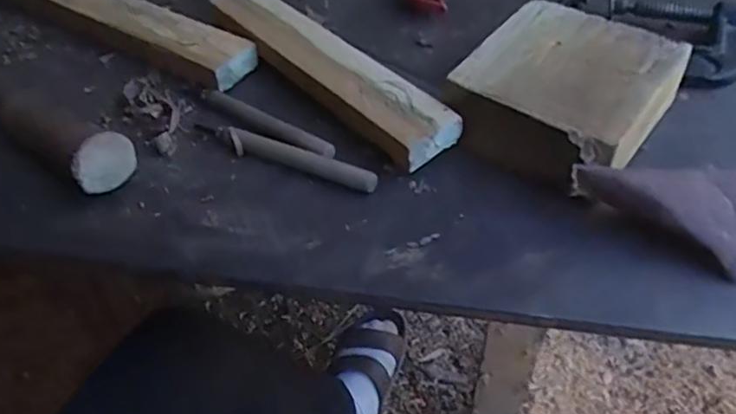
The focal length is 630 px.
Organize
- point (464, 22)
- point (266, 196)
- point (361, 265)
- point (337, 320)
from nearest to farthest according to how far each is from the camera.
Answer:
point (361, 265)
point (266, 196)
point (464, 22)
point (337, 320)

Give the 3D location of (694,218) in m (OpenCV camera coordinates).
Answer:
(0.159, 0.006, 0.315)

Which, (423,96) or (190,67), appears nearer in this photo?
(423,96)

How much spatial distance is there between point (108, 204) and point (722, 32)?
1.388 feet

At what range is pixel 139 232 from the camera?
0.349 m

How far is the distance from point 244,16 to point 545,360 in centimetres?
83.0

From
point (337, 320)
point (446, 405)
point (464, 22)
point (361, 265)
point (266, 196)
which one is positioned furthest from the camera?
point (337, 320)

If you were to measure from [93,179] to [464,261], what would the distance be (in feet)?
0.700

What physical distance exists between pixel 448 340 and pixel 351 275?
2.837 ft

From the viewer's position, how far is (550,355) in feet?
3.580

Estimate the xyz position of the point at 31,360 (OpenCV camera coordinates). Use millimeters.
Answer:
(-626, 286, 1139)

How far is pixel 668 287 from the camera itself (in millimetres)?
315

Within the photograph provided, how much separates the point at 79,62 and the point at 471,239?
0.342 metres

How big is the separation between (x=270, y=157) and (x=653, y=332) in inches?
9.05

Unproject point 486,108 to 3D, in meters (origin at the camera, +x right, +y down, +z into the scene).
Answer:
(0.066, -0.055, 0.362)

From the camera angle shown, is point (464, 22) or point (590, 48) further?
point (464, 22)

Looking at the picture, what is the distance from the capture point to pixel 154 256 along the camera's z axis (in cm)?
33.0

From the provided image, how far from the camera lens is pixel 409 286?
0.320 m

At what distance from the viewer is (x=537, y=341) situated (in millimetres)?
704

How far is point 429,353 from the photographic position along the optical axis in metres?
1.135

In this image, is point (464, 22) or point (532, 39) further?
point (464, 22)

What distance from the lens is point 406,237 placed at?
34.0 centimetres

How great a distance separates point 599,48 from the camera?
1.269 ft
